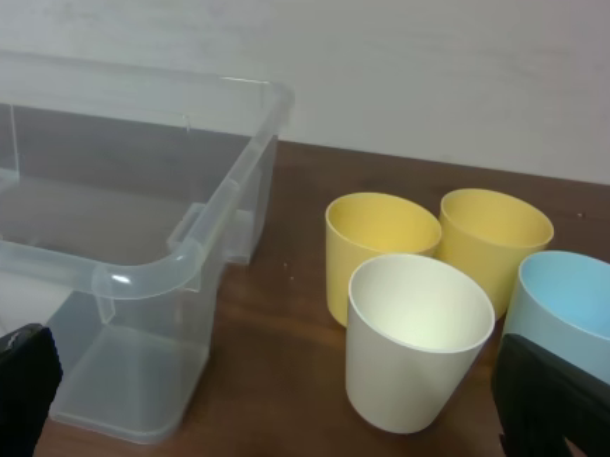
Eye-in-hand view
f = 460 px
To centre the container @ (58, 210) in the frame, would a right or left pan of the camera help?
left

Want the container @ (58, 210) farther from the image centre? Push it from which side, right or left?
right

